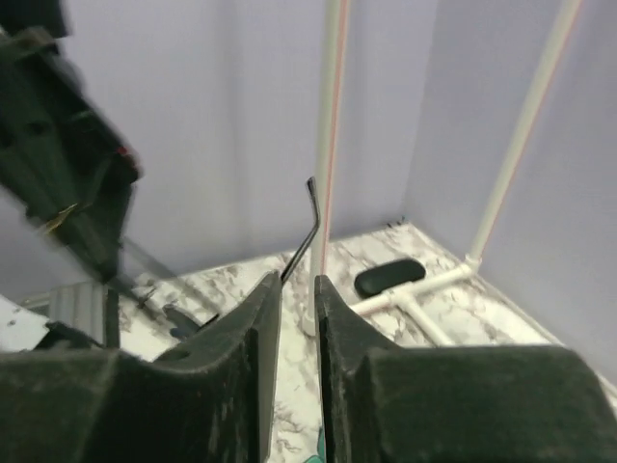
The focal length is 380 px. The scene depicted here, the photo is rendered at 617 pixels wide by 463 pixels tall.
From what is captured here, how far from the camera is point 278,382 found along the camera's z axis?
1.942 ft

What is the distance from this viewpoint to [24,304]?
705mm

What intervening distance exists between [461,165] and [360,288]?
0.346 metres

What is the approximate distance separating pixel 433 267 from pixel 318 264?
38.1cm

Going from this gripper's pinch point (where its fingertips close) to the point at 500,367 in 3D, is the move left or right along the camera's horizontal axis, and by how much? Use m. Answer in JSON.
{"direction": "right", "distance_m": 0.022}

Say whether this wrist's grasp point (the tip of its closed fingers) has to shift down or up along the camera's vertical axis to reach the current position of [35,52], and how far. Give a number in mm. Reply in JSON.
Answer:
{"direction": "up", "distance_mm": 116}

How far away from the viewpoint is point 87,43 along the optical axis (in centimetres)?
55.3

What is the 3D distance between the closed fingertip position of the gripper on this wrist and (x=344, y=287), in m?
0.638

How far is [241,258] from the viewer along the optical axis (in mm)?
887

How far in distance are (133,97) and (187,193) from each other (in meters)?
0.198

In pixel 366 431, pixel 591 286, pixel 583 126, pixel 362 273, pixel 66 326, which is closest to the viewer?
pixel 366 431

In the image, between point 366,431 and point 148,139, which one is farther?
point 148,139

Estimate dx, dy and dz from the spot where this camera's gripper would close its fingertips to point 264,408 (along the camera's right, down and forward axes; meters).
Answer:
(-0.007, 0.029, -0.045)

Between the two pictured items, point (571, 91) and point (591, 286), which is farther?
point (591, 286)

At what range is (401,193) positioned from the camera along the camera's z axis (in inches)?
39.53

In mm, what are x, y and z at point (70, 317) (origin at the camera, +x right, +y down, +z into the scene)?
(-439, 152, 682)

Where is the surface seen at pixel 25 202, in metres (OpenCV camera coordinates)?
(-0.140, -0.016, 0.183)

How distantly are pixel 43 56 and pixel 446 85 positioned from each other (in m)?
0.763

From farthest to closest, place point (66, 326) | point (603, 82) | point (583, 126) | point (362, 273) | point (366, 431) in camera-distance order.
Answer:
point (362, 273), point (583, 126), point (603, 82), point (66, 326), point (366, 431)

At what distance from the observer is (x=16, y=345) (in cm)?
43.5

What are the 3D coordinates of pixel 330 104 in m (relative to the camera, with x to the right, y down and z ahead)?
(0.021, -0.147, 0.429)

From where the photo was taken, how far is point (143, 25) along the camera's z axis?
570 mm

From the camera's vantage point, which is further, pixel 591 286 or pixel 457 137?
pixel 457 137

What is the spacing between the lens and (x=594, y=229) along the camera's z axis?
586 mm

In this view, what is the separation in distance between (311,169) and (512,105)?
1.328 ft

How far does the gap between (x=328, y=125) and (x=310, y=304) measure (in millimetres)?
304

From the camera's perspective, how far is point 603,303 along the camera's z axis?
0.602 metres
